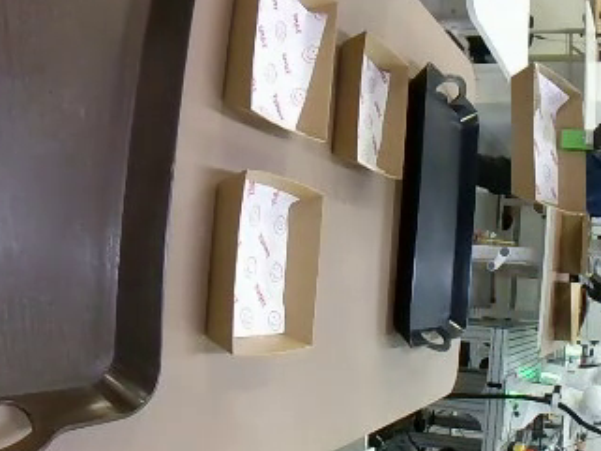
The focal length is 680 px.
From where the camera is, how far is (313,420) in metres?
0.696

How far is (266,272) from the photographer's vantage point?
2.003ft

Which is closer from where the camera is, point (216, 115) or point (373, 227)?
point (216, 115)

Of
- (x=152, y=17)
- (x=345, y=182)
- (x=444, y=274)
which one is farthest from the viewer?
(x=444, y=274)

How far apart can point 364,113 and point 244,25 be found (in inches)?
9.86

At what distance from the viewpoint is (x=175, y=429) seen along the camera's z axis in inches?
19.37

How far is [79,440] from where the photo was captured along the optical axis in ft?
1.329

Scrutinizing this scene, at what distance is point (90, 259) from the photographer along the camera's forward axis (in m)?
0.418

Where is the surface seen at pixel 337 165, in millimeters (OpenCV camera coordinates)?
(40, -66, 741)

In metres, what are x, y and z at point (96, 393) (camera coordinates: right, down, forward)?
(-0.132, 0.103, 0.411)

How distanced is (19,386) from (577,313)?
2.507 metres

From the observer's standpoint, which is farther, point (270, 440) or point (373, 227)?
point (373, 227)

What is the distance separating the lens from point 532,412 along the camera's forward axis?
2.714 meters

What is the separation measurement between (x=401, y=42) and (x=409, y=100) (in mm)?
81

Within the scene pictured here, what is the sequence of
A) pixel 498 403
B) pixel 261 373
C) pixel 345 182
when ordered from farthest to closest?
pixel 498 403 → pixel 345 182 → pixel 261 373

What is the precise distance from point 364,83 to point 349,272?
216mm

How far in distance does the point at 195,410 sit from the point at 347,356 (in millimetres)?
289

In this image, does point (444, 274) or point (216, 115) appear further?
point (444, 274)

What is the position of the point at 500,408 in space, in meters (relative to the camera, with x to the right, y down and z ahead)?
(0.761, 0.696, 2.444)

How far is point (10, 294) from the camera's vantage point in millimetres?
361

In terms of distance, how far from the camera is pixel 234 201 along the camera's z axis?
543 mm

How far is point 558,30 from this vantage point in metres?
4.060

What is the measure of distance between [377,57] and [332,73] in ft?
0.482
